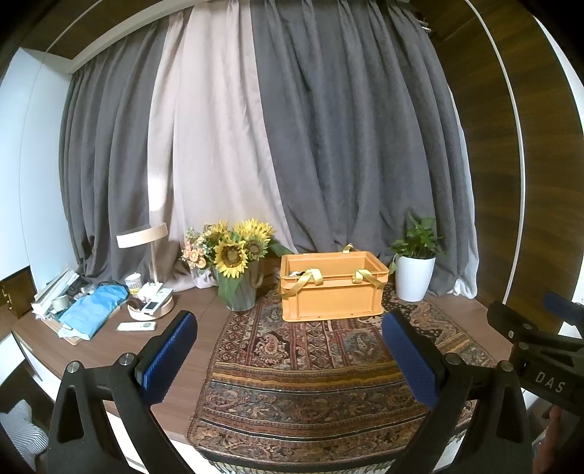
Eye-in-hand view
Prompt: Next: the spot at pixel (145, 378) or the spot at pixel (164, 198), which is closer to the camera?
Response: the spot at pixel (145, 378)

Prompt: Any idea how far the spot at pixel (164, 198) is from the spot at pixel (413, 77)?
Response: 1001 mm

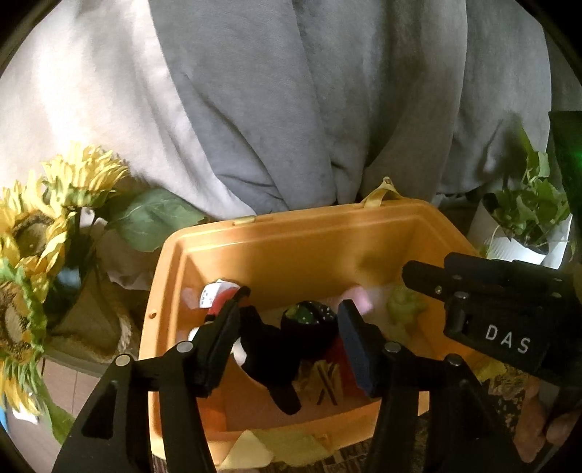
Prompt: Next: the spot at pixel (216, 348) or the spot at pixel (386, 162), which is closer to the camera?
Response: the spot at pixel (216, 348)

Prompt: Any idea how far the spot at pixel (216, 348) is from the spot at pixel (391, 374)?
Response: 67 mm

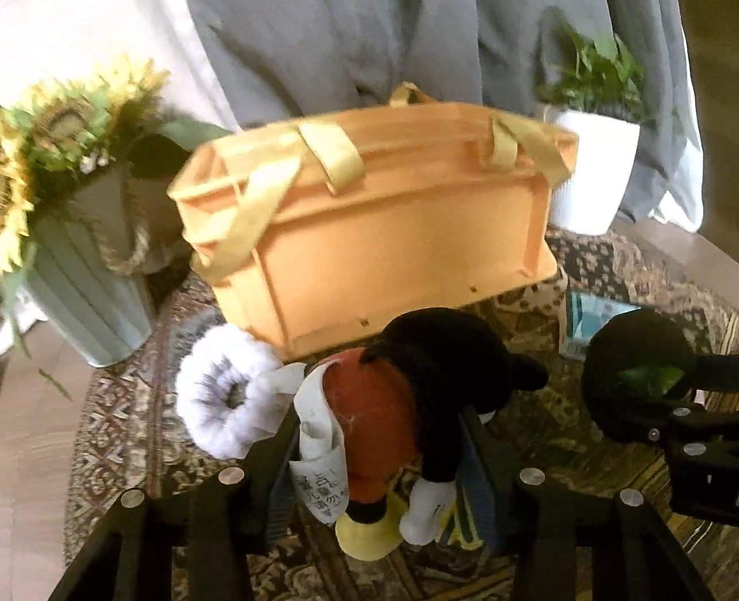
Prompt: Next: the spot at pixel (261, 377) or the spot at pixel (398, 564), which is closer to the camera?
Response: the spot at pixel (398, 564)

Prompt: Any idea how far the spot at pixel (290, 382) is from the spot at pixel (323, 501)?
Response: 101 mm

